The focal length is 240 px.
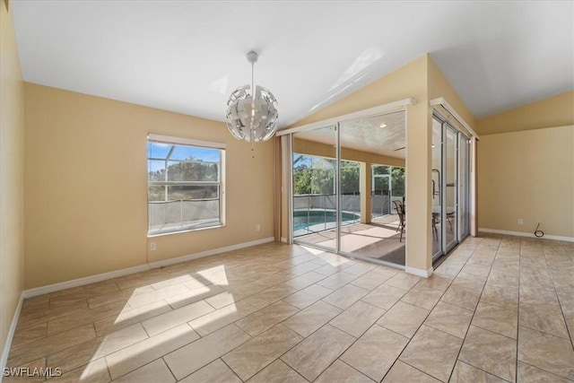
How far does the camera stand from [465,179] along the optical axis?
537cm

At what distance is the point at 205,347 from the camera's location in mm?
1819

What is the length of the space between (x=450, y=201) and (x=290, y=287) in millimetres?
3533

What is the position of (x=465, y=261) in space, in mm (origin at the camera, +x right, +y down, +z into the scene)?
(2863, 1120, 3783)

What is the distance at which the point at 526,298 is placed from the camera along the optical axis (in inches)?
101

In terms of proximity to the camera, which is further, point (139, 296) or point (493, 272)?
point (493, 272)

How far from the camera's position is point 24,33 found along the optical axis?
80.8 inches

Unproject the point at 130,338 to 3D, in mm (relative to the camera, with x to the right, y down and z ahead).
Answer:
(-1277, 1200, 1929)

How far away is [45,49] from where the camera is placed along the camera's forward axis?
226 cm

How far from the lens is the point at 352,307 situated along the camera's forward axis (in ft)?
7.84

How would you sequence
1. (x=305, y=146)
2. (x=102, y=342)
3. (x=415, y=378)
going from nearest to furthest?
(x=415, y=378)
(x=102, y=342)
(x=305, y=146)

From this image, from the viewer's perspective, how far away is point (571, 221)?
4.93 metres

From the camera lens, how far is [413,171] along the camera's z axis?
127 inches

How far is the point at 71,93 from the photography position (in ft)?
9.48

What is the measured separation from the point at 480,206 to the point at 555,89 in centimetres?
283

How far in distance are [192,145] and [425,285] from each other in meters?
3.95

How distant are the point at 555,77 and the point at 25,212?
8.35m

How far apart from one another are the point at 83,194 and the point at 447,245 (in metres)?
5.81

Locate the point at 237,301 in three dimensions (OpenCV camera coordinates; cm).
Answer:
(-53, 118, 252)

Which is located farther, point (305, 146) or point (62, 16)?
point (305, 146)

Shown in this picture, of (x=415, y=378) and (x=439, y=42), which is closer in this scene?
(x=415, y=378)

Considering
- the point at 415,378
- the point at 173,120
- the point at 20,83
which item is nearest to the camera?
the point at 415,378

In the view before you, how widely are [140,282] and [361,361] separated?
2795 millimetres
